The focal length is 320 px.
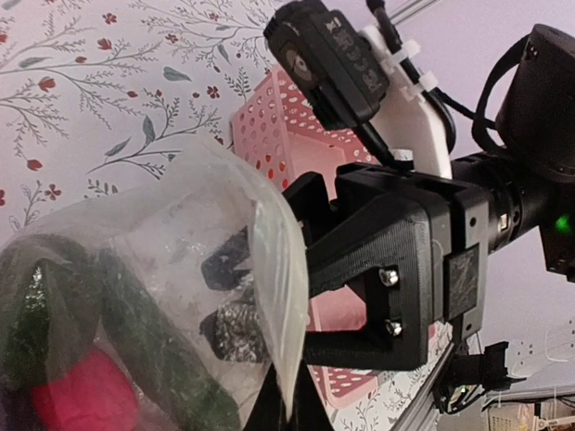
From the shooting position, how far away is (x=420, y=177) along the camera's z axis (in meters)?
0.116

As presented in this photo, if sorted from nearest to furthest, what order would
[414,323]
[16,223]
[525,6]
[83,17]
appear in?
[414,323] < [16,223] < [83,17] < [525,6]

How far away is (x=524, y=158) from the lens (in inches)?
4.73

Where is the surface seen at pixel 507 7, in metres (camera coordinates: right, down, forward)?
(0.488, -0.457, 0.475)

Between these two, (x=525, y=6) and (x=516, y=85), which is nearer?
(x=516, y=85)

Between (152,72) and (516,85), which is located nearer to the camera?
(516,85)

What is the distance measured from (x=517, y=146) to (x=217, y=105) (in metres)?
0.280

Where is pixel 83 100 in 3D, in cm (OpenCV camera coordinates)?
(-17.1, -9.6, 21.5)

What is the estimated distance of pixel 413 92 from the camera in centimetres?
10.7

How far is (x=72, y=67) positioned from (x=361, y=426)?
1.609 feet

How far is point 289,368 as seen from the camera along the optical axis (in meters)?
0.075

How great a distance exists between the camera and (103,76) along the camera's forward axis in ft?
0.760

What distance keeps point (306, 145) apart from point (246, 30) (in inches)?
7.38

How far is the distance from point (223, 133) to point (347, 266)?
0.832ft

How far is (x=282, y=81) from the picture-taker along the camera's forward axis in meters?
0.266

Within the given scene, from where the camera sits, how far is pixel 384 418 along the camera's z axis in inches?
13.91

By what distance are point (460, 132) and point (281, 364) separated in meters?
0.710

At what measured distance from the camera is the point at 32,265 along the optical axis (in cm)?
10.2

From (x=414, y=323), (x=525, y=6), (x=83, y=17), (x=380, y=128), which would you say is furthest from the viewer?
(x=525, y=6)

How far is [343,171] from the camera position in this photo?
175 millimetres

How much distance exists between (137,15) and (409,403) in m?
0.632

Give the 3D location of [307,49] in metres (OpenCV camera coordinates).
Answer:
(0.007, -0.058, 0.100)

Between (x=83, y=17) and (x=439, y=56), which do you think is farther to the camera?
(x=439, y=56)
